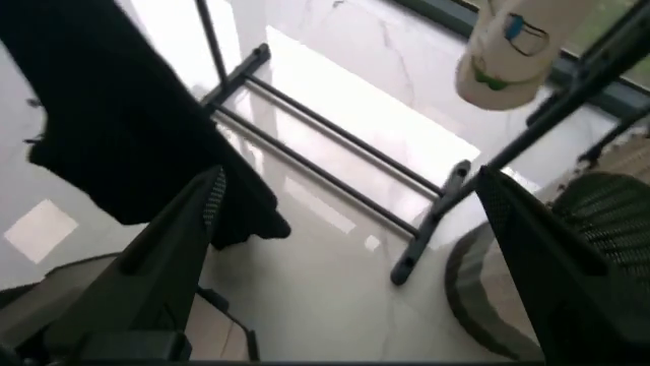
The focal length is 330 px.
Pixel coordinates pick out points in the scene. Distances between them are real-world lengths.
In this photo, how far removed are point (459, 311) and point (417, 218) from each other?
235 millimetres

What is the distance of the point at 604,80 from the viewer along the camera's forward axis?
0.38 meters

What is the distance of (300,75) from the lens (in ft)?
3.19

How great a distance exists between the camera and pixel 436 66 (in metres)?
1.01

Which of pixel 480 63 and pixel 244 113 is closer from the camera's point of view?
pixel 480 63

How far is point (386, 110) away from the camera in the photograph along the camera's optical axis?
944mm

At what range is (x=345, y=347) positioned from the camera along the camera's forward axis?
72.0cm

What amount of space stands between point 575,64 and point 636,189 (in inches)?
21.76

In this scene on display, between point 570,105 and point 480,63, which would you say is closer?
point 480,63

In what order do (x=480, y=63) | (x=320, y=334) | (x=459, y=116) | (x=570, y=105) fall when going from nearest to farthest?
(x=480, y=63)
(x=570, y=105)
(x=320, y=334)
(x=459, y=116)

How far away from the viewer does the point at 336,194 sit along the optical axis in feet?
2.76

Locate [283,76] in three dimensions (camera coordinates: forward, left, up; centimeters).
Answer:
(97.0, 11.6, 31.2)

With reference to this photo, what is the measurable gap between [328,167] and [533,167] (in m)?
0.56

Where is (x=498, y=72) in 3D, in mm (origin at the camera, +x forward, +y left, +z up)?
(288, -153, 97)

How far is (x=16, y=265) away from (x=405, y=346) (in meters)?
0.89

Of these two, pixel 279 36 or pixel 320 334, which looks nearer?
pixel 320 334

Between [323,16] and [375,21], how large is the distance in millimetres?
167

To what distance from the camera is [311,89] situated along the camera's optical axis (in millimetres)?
957

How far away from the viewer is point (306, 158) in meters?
0.88

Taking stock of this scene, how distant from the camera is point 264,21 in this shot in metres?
1.04

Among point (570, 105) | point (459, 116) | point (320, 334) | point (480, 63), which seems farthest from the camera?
point (459, 116)

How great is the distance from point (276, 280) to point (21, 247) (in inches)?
23.17

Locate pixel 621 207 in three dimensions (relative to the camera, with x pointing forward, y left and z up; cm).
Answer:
(63.7, -57.7, -4.7)
